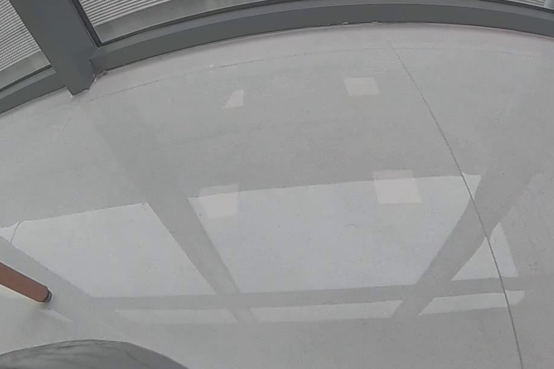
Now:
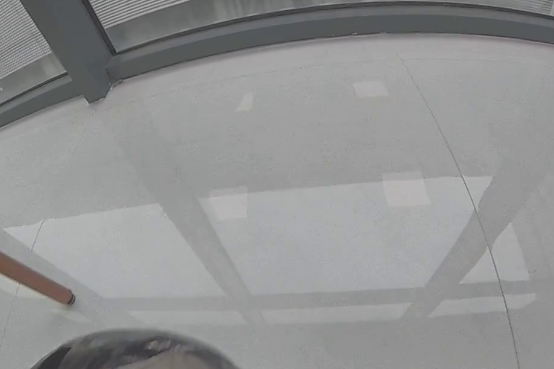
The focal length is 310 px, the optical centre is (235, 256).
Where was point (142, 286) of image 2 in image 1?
[126, 284]
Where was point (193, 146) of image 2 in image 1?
[180, 140]
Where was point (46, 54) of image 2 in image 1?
[34, 50]
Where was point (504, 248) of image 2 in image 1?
[500, 243]
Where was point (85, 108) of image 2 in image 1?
[69, 101]
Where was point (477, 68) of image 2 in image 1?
[469, 62]
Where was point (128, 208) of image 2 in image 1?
[112, 204]
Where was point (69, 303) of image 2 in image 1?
[45, 301]
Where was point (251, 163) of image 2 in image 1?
[239, 156]
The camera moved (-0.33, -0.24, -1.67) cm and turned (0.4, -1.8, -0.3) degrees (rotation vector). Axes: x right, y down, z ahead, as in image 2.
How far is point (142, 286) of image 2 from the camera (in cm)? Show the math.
Match in image 1: (126, 284)
Lens distortion: small
With the camera's turn undone = (126, 284) rotated by (-0.4, 1.8, 0.3) degrees = (137, 285)
Disparity in x = 137 - 142 = -5 px, too small to triangulate
Depth by eye: about 46.1 cm
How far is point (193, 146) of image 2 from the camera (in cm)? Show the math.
Match in image 1: (180, 140)
Lens distortion: small
With the camera's turn undone = (180, 140) rotated by (-0.4, 1.8, 0.3) degrees = (191, 143)
Disparity in y = 143 - 146 = -3 px, too small to triangulate
Depth by eye: about 58.4 cm
